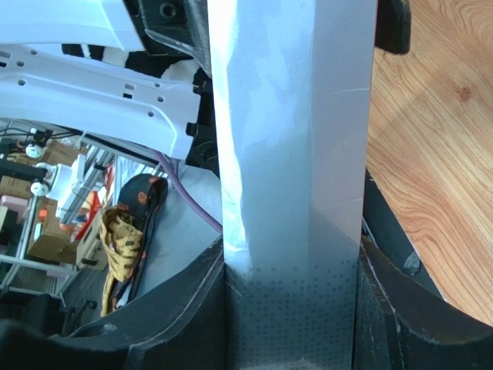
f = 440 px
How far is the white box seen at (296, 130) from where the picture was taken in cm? Approx. 9.9cm.
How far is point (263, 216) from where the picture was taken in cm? Approx. 10.5cm.
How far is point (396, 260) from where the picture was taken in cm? Approx. 39.3cm.
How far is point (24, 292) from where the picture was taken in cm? Approx. 416.9cm.
